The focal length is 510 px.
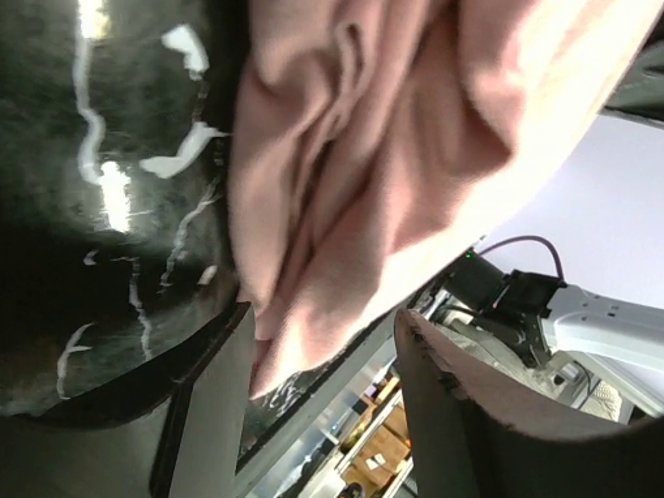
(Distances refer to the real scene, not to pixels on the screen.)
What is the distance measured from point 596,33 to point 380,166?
0.310 feet

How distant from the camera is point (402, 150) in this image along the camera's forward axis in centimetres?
10.4

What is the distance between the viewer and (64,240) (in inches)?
3.30

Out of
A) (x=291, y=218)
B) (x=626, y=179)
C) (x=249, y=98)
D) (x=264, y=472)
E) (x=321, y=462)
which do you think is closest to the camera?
(x=249, y=98)

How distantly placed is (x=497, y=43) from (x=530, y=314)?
55.0cm

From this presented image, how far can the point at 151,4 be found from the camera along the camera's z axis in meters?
0.069

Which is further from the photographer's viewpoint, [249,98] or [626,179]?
[626,179]

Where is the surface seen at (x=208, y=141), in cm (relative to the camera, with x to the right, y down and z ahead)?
(-2.4, -2.1, 9.9)

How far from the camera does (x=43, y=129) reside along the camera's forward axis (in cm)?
6.8

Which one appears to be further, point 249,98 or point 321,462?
point 321,462

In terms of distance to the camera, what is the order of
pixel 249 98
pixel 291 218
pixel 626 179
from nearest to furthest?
pixel 249 98, pixel 291 218, pixel 626 179

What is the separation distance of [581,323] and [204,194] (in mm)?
536

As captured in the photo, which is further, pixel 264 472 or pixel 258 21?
pixel 264 472

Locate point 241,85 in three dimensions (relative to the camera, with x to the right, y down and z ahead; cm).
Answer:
(-1.7, -3.0, 9.4)

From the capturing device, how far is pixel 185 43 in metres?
0.078

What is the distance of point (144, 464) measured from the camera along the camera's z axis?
61mm

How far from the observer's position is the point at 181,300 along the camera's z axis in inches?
5.20

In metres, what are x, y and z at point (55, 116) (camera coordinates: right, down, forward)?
(-0.037, -0.018, 0.068)

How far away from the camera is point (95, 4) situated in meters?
0.063

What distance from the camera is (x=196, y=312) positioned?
0.474ft

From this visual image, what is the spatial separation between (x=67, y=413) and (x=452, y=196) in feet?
0.257

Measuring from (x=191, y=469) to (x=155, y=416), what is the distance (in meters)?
0.019

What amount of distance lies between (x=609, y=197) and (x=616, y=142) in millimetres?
92
